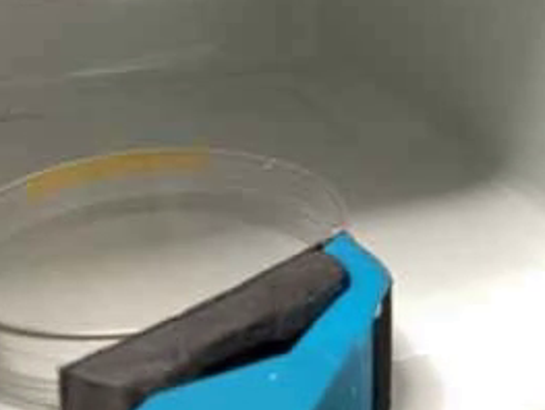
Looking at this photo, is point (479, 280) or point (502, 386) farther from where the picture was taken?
point (479, 280)
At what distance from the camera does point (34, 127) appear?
38.7 cm
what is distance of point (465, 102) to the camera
32.3 cm
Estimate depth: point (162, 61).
43.9 cm
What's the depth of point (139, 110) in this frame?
39.8 cm
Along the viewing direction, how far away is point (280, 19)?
44.8 cm
